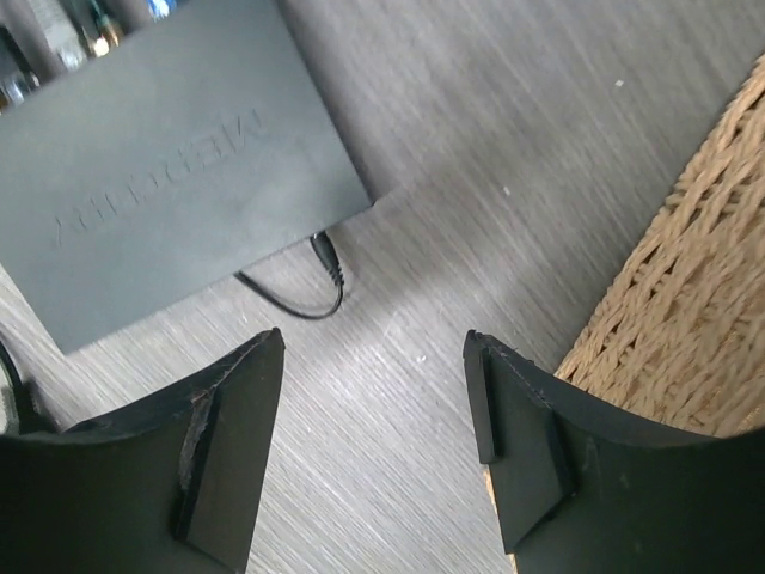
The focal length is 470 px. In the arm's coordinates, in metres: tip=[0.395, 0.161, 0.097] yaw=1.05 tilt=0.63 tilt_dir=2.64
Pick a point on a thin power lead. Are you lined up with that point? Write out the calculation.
Thin power lead: at (323, 257)
Where the gripper would land if lowered straight down: (381, 281)
Gap right in the image ≈ -0.026 m
Gap up in the image ≈ 0.015 m
Image right, in the arm's axes = (cos(yaw), sin(yaw)) = (cos(1.05), sin(1.05)) = (0.498, 0.867)
Image up, in the arm's axes = (-sin(yaw), cos(yaw)) = (-0.867, 0.498)
Move = gap right · image right + gap up · image up = -0.026 · (0.498, 0.867) + 0.015 · (-0.867, 0.498) = (-0.026, -0.015) m
Goal = tip + move = (0.395, 0.161) + (-0.026, -0.015) = (0.369, 0.146) m
Length of the move = √((-0.026)² + (-0.015)²) = 0.030 m
Lined up (within 0.02 m)? 0.030 ≥ 0.02, so no
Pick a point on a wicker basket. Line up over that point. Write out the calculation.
Wicker basket: at (705, 275)
Where the gripper would land if lowered straight down: (381, 281)
Gap right in the image ≈ 0.119 m
Gap up in the image ≈ 0.018 m
Image right, in the arm's axes = (cos(yaw), sin(yaw)) = (cos(1.05), sin(1.05)) = (0.498, 0.867)
Image up, in the arm's axes = (-sin(yaw), cos(yaw)) = (-0.867, 0.498)
Move = gap right · image right + gap up · image up = 0.119 · (0.498, 0.867) + 0.018 · (-0.867, 0.498) = (0.044, 0.112) m
Goal = tip + move = (0.395, 0.161) + (0.044, 0.112) = (0.439, 0.273) m
Length of the move = √(0.044² + 0.112²) = 0.120 m
Already lined up (within 0.02 m)? 0.120 ≥ 0.02, so no
